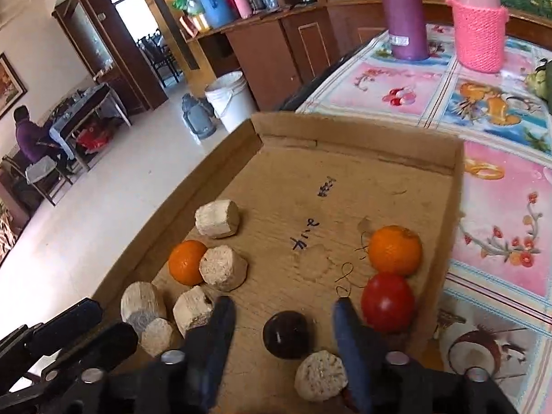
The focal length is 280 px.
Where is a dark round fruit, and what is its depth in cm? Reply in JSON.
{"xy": [287, 338], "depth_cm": 13.9}
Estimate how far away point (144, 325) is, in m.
0.170
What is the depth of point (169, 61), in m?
3.385
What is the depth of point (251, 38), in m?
1.256
